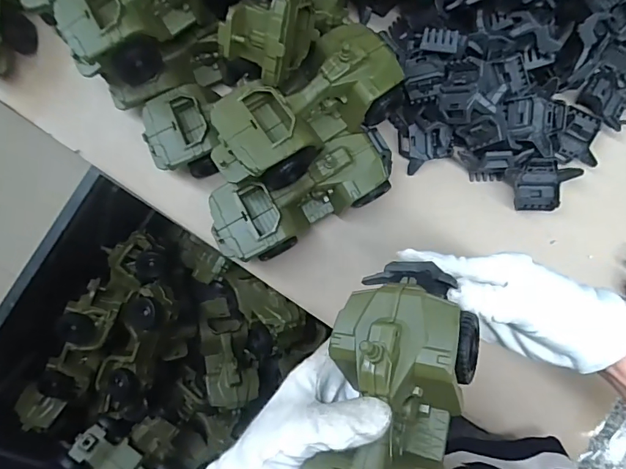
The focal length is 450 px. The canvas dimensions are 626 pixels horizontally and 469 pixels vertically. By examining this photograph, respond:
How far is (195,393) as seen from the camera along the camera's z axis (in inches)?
28.41

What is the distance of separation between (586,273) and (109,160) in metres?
0.54

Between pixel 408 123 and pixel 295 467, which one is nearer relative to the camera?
pixel 295 467

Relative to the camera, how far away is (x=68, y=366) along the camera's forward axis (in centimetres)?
64.0

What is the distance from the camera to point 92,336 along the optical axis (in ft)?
2.05

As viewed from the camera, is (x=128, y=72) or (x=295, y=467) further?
(x=128, y=72)

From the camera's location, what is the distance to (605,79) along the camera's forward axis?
1.520ft

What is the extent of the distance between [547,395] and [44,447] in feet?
2.34

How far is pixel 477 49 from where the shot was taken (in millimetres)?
442

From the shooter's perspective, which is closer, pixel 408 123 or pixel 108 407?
pixel 408 123

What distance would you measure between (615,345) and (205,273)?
57.7 centimetres

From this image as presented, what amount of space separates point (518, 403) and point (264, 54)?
1.347 feet

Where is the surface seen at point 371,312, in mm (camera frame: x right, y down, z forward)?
(37, 50, 286)

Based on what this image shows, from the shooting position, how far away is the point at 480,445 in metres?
0.41

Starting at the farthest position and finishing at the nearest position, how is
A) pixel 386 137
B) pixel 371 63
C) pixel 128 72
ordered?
pixel 386 137 > pixel 128 72 > pixel 371 63

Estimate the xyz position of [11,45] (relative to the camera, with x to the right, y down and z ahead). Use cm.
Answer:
(-36.4, -22.9, 54.4)

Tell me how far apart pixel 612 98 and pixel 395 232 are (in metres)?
0.26

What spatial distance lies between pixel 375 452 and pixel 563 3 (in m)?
0.42

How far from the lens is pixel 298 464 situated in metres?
0.27

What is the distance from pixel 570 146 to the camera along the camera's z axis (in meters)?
0.47

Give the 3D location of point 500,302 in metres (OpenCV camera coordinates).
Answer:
(0.126, 0.046, 0.302)

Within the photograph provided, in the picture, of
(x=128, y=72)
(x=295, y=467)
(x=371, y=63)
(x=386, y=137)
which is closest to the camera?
(x=295, y=467)

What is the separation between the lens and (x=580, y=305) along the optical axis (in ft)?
0.97
